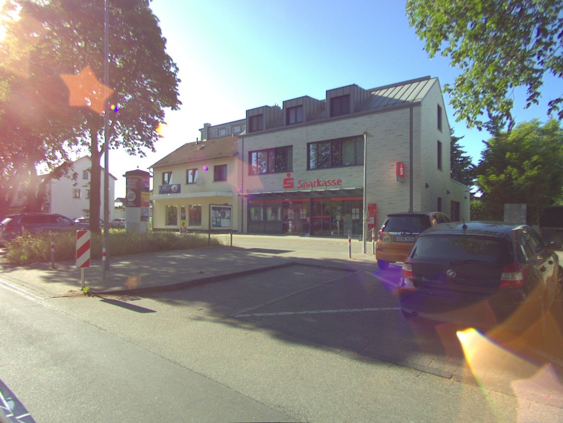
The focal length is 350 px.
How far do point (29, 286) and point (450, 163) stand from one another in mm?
26339

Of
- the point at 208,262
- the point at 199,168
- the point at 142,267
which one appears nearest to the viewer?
the point at 142,267

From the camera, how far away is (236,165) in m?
27.6

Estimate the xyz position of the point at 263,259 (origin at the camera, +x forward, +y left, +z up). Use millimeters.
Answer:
(12476, 657, -1646)

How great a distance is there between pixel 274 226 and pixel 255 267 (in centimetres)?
1509

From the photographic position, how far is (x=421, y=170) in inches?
771

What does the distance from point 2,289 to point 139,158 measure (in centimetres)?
1037

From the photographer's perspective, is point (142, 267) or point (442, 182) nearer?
point (142, 267)

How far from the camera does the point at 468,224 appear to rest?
5.05 meters

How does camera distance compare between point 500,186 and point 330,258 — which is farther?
point 500,186

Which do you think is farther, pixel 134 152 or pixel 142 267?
pixel 134 152

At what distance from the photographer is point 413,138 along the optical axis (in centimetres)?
1979

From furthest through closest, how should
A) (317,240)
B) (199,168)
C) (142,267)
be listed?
(199,168) → (317,240) → (142,267)

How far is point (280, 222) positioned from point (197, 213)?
955 centimetres

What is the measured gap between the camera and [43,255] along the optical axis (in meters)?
12.0

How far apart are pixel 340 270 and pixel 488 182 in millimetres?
11643

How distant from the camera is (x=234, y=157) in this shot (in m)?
27.4

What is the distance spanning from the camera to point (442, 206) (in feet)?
78.9

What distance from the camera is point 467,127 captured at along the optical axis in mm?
10060

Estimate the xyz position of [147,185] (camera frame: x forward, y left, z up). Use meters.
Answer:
(20.41, 7.89, 1.50)

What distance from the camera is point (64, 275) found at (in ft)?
31.1

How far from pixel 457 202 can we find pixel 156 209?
2669 cm

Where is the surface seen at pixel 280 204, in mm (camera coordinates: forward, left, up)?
(25190, 62, 463)
